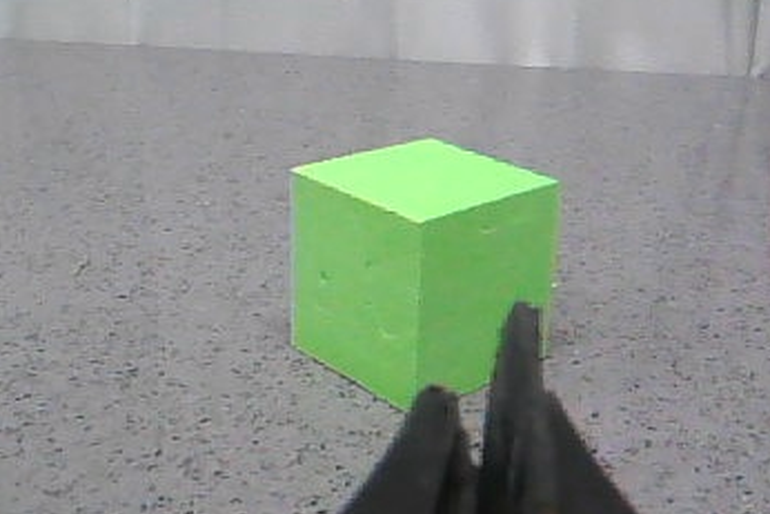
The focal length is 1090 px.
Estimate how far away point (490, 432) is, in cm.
12.1
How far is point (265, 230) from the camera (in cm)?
45.4
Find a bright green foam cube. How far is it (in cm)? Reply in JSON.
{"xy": [419, 236], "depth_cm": 30.1}
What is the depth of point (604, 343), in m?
0.373
